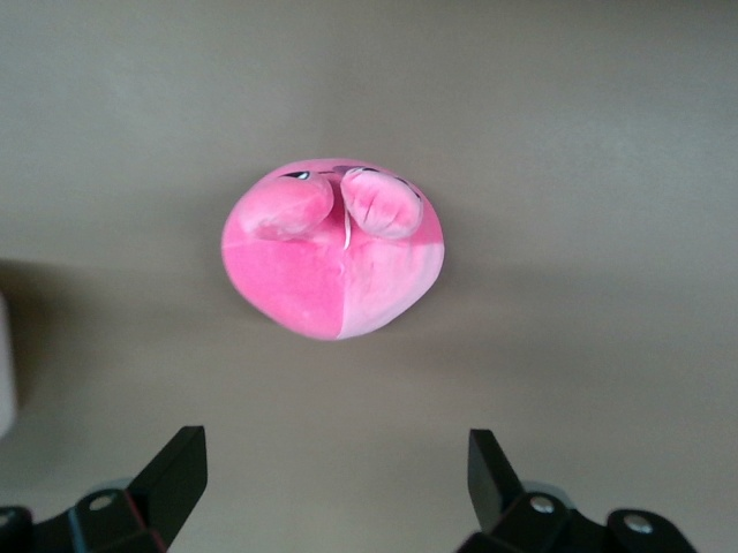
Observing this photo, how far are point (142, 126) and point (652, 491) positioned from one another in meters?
0.69

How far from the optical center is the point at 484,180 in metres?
0.44

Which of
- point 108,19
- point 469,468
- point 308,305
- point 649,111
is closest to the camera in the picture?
point 469,468

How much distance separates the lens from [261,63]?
16.10 inches

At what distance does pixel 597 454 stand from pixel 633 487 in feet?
0.22

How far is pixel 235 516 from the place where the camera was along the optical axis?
1.698 feet

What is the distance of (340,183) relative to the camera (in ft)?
0.94

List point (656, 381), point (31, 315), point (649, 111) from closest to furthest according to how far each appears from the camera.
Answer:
1. point (649, 111)
2. point (31, 315)
3. point (656, 381)

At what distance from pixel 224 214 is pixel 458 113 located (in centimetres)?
24.7

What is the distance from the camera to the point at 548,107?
0.42 m

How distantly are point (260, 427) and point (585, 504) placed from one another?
1.289 feet

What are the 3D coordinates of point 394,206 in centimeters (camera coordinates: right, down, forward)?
(1.3, -4.1, 25.7)

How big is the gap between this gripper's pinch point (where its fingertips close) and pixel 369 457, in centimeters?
37.0

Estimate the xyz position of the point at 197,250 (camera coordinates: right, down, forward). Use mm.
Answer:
(-175, -28, 446)

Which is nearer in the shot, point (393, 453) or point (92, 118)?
point (92, 118)

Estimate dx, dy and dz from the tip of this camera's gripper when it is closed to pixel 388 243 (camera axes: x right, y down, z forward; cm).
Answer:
(2.2, -8.4, 14.6)

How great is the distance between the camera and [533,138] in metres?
0.43

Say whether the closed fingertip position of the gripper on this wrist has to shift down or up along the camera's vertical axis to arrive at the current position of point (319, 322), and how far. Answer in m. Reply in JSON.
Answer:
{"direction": "up", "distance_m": 0.027}

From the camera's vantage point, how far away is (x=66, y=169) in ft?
1.40

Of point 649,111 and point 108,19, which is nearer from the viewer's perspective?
point 108,19

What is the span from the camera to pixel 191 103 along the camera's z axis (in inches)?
16.34

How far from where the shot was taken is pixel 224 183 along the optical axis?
17.02 inches

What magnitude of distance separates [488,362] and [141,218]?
15.21 inches

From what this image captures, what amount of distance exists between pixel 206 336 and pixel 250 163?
0.19 metres

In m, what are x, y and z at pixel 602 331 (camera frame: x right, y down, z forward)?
(0.248, 0.057, 0.478)

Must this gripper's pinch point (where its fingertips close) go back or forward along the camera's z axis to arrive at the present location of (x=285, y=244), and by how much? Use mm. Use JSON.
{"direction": "forward", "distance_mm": 143}

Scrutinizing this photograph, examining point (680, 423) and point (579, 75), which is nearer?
point (579, 75)
